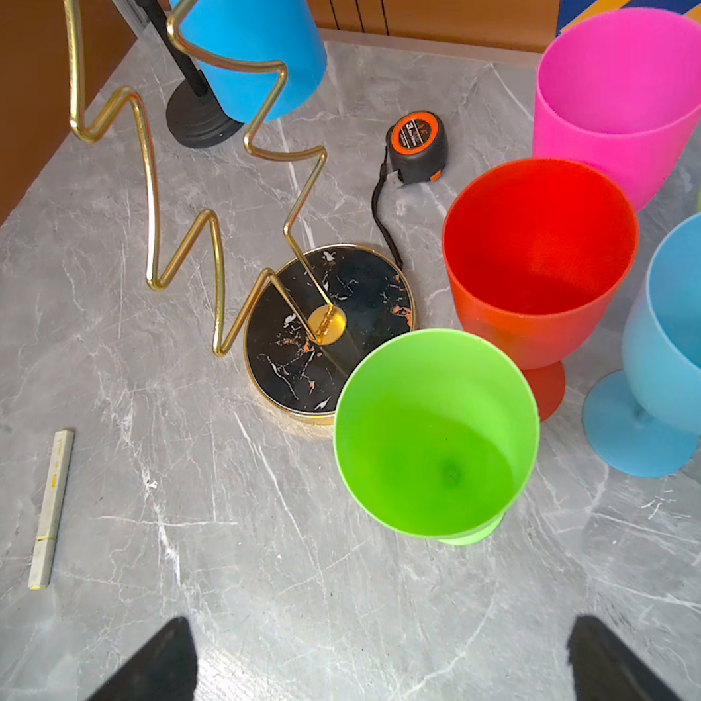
Aiming the end effector at the tape measure seen at x=418, y=150 requires, in the camera image, a move up.
Only counting the approach direction, the tape measure seen at x=418, y=150 is forward of the fingertip plane by 38.9 centimetres.
To center on the tape measure seen at x=418, y=150, the arm must translate right.
The lateral offset of the gold rack seen at x=325, y=324 from the gripper fingertips is 5.3 centimetres left.
The gripper's remaining advance to be level with the gold rack seen at x=325, y=324 is 30.0 centimetres.
